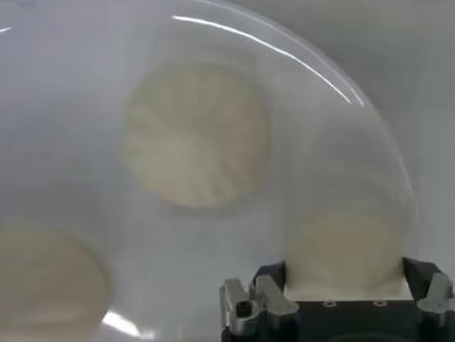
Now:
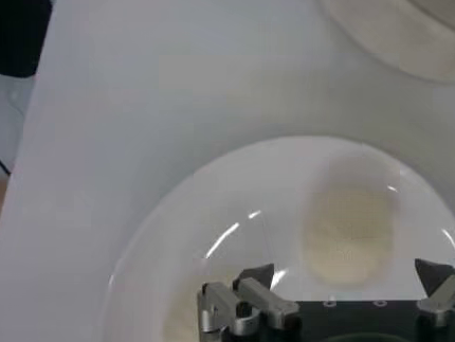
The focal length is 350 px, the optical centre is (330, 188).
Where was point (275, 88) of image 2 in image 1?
out of view
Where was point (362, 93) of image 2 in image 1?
out of view
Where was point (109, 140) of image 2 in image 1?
out of view
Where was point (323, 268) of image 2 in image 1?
[180, 193]
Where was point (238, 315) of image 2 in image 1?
on the gripper
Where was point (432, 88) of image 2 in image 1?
out of view
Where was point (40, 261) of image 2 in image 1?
out of view
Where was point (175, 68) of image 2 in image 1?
out of view
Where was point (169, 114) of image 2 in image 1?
out of view
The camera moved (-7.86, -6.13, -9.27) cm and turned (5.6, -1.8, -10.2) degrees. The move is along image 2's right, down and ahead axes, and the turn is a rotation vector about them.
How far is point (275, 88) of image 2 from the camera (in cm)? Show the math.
Match in image 1: out of view, so can't triangulate
Depth by eye ≈ 29.9 cm
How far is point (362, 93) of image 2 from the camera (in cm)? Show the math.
Match in image 1: out of view, so can't triangulate
Depth by eye ≈ 32.0 cm
